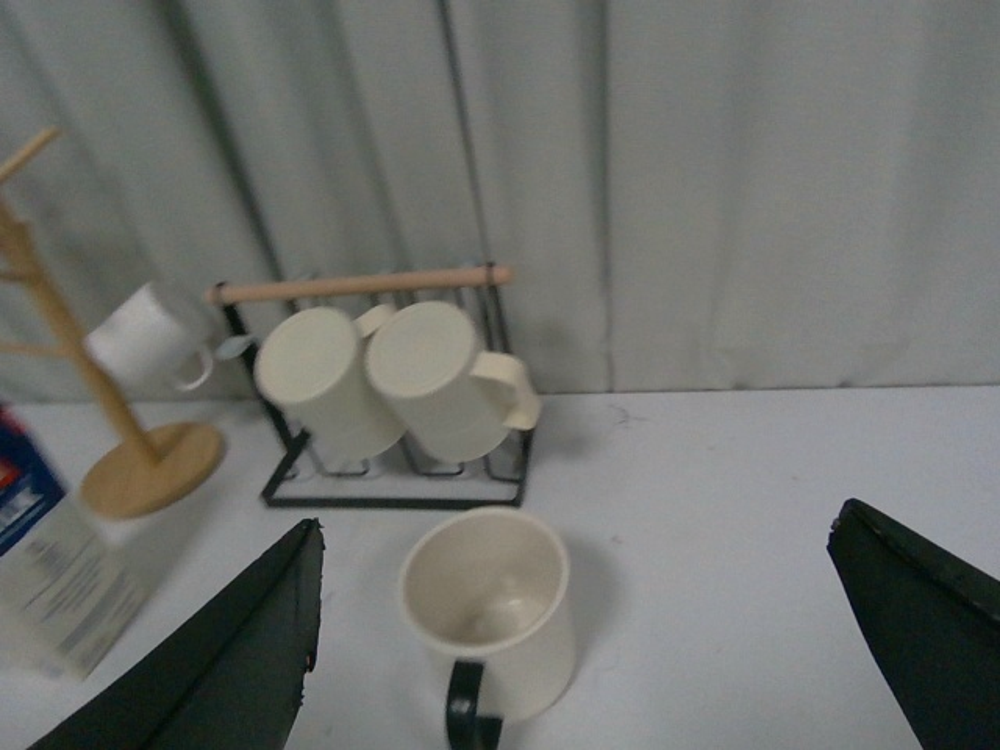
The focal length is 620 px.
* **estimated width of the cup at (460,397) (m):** 0.07
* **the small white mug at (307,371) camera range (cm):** 41
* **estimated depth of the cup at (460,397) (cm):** 40
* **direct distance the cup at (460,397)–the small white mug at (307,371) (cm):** 10
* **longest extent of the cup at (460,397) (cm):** 12
